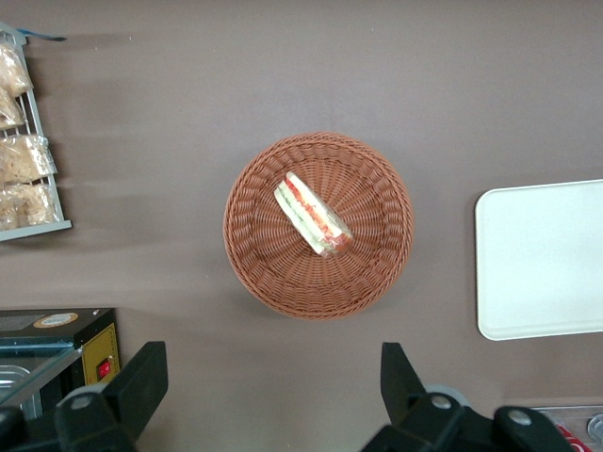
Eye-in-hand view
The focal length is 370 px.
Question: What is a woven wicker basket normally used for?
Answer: Holding or carrying items

Question: So how far away from us is the round reddish-brown basket at (254, 254) in this picture? No need to be exact. Don't use digits.
Answer: sixty-one centimetres

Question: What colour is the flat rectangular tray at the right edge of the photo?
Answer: White

Question: How far apart are the cream tray at (542, 258) and the red button at (105, 369) in real space, point to point? No need to be exact. Don't use digits.
Answer: seventy-six centimetres

Question: How far does the cream tray at (542, 258) lie from the point of view of this shot? No need to be exact. Don't use digits.
Answer: sixty-two centimetres

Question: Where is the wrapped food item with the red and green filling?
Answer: It is in the round wicker basket.

Question: The red button at (105, 369) vs the sandwich at (312, 217), which is nearer the lens?
Answer: the sandwich

